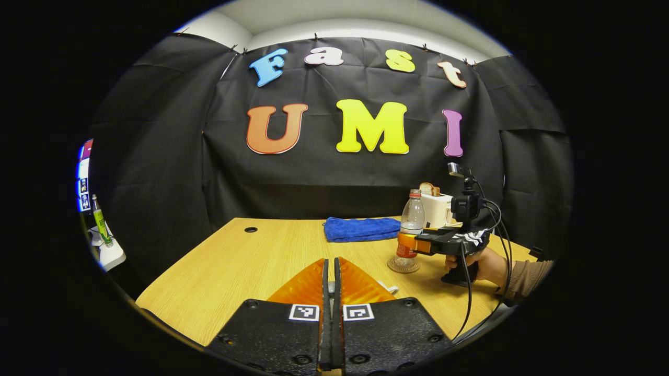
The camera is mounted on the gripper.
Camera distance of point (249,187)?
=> The depth is 69.4cm.
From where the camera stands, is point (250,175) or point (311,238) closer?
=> Point (311,238) is closest.
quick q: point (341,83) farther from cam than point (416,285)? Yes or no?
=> yes
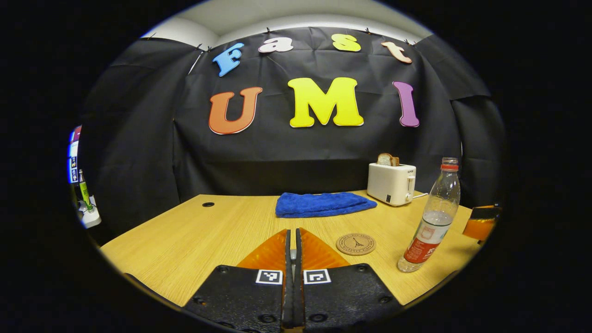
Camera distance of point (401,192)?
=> The depth is 38.5cm.
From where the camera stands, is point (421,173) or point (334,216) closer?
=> Point (334,216) is closest.
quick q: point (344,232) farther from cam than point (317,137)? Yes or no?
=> no
